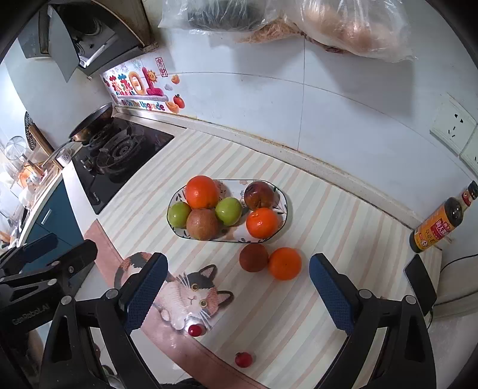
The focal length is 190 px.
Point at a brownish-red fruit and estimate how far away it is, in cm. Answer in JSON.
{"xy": [257, 195], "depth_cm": 37.1}
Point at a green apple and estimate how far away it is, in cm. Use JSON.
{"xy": [228, 208], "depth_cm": 37.2}
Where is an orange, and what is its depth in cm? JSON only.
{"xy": [284, 261], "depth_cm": 31.0}
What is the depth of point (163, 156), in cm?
58.3
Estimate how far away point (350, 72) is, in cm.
21.1
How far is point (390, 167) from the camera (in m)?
0.291
